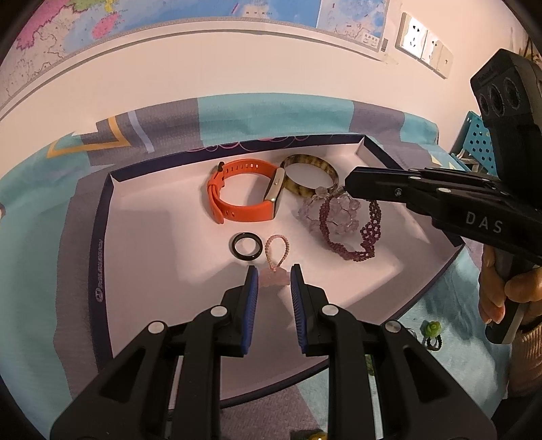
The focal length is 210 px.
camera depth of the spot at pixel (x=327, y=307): 7.8 cm
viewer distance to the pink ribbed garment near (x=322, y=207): Not visible
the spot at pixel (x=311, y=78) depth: 26.5 cm
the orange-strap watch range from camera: 18.9 cm
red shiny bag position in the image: Not in frame
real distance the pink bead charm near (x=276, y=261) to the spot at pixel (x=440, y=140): 74.9 cm
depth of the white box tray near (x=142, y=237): 14.6 cm
